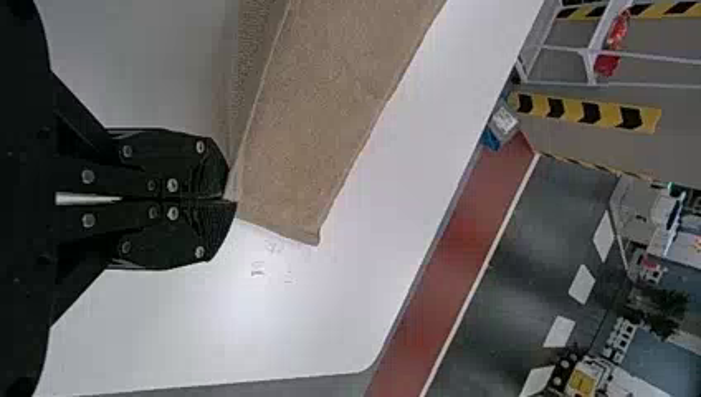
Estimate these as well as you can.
Which of the surface at (567, 38) and the towel at (323, 106) is at the greater distance from the camera?
the surface at (567, 38)

Which of the surface at (551, 293) and the surface at (488, 215) is at the greater distance from the camera?
the surface at (551, 293)

Which of the surface at (591, 334) and the surface at (267, 184) is at the greater distance from the camera?
the surface at (591, 334)

How far away does the surface at (240, 219) sit from the point where this was shot? I need it in m.
0.36 m

Determine whether the surface at (95, 346) is located at a distance greater than 0.58 m from the camera. Yes or no?
no

In three-dimensional space, how far apart are the surface at (591, 334) and the towel at (323, 106)? I need it in m.
11.03 m

